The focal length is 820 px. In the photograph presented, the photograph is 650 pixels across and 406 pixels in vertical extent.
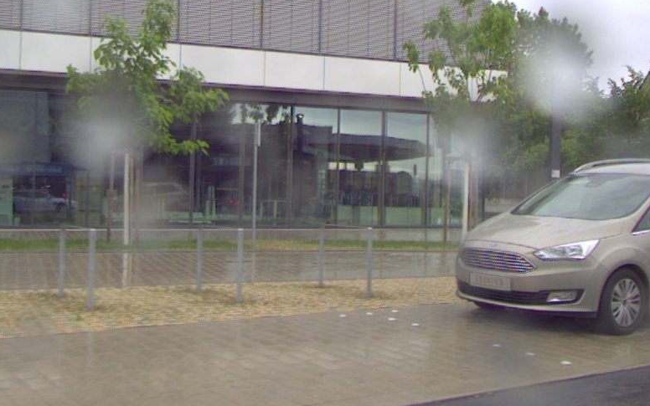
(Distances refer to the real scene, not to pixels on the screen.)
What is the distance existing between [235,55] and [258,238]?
31.7ft

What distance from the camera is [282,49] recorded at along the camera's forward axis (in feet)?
84.6

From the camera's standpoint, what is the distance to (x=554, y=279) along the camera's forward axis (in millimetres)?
8001

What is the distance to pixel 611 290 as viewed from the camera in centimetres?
807

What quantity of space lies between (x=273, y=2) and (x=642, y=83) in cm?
2405

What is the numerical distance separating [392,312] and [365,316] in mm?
290

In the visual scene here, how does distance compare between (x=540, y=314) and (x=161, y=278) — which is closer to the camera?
(x=540, y=314)

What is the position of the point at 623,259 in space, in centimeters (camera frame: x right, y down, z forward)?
(285, 51, 842)

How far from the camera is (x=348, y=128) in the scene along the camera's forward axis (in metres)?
60.9

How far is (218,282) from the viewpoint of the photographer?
1022 cm

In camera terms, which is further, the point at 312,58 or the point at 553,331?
the point at 312,58

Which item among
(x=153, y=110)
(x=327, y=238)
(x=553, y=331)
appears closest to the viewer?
(x=553, y=331)

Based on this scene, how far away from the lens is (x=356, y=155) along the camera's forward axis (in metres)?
65.5

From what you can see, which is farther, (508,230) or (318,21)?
(318,21)

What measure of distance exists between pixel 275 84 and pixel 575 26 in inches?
1647

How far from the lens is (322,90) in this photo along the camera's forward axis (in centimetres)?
2704

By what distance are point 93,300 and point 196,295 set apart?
1172 mm

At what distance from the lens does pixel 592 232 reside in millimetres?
8088

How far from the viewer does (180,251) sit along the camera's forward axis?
539 inches

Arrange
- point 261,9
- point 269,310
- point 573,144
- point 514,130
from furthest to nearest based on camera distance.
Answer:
point 514,130 → point 573,144 → point 261,9 → point 269,310

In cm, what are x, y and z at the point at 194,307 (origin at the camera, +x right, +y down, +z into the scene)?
(-134, 102, 835)

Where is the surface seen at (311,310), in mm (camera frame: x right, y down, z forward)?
(-160, 1048, 8528)

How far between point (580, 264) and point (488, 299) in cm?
148
